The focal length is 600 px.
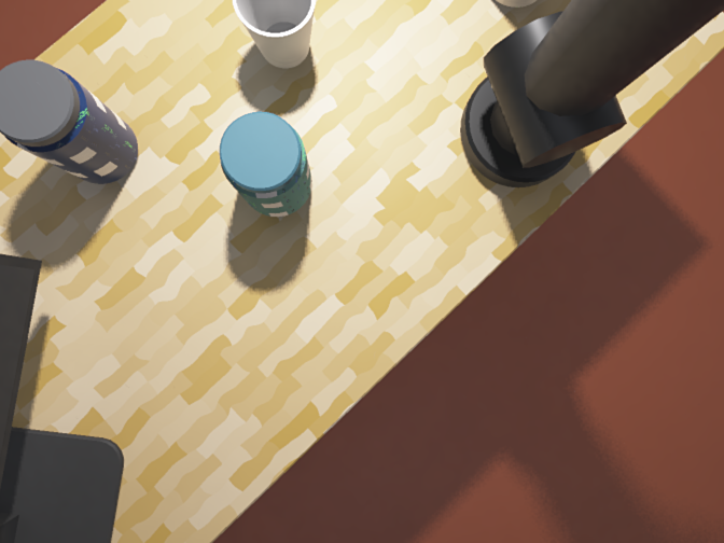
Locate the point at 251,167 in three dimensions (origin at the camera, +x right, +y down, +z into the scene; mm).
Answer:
(-96, -90, 525)

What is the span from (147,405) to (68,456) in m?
0.088

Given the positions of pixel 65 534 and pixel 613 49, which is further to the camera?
pixel 65 534

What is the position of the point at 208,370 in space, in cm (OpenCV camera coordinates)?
(-16.2, 10.5, 64.2)

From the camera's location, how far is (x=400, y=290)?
2.144 ft

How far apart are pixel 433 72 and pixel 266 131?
24.1cm

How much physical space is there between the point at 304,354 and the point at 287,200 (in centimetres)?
17.1

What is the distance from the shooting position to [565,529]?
1268 millimetres

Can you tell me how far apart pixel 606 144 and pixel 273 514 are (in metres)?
0.991

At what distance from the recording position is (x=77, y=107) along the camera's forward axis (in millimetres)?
512

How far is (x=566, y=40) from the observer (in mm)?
422

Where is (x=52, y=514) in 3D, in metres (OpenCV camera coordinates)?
(-0.311, 0.245, 0.619)

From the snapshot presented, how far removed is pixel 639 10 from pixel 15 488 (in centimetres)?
69.0

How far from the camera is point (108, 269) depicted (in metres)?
0.647

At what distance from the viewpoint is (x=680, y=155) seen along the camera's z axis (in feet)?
4.368

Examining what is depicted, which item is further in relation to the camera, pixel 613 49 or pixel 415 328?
pixel 415 328

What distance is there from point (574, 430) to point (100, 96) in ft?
3.647

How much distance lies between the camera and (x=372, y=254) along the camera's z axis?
0.655 meters

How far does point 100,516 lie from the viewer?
0.620 meters

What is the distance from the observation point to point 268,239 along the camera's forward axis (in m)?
0.653
